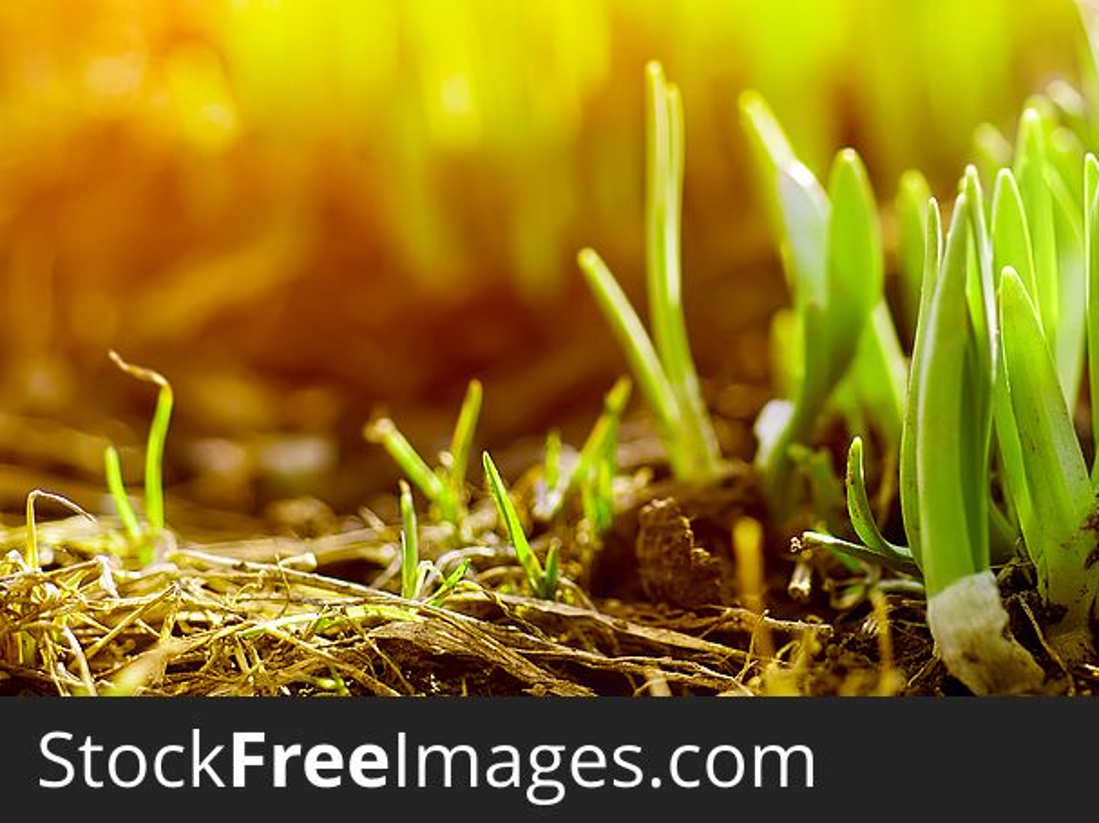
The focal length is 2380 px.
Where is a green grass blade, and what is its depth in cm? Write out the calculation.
Position in the image: (951, 418)
Endpoints: (944, 588), (965, 183)
Span in the image = √((965 − 944)² + (588 − 183)²) = 406 px
Actual span ≈ 7.5 cm
Depth = focal length × actual span ÷ span in the image = 2380 × 7.5 ÷ 406 = 44.0 cm
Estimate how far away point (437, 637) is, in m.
0.48
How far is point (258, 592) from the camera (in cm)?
52.0
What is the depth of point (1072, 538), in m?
0.46
